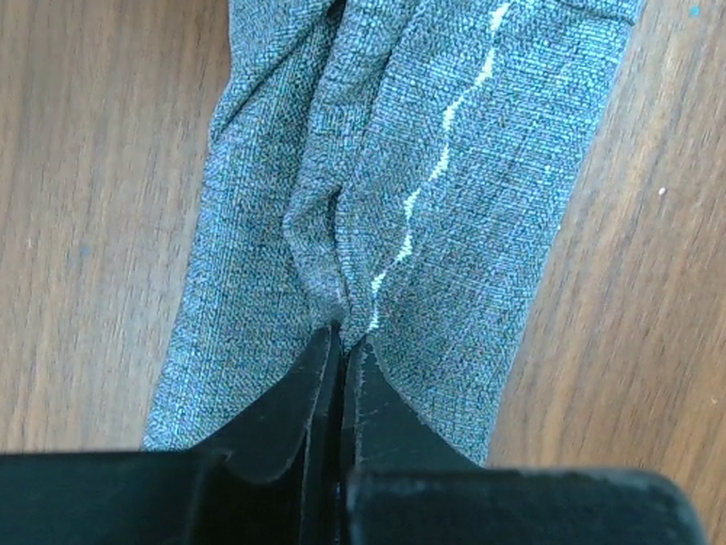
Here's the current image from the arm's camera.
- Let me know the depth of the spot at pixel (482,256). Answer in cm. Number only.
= 13.9
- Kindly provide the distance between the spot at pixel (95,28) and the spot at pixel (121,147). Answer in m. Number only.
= 0.030
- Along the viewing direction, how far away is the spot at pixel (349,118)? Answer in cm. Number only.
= 13.1
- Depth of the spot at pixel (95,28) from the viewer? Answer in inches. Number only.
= 5.6
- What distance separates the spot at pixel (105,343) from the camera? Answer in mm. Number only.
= 160
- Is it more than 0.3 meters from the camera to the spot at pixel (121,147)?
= no
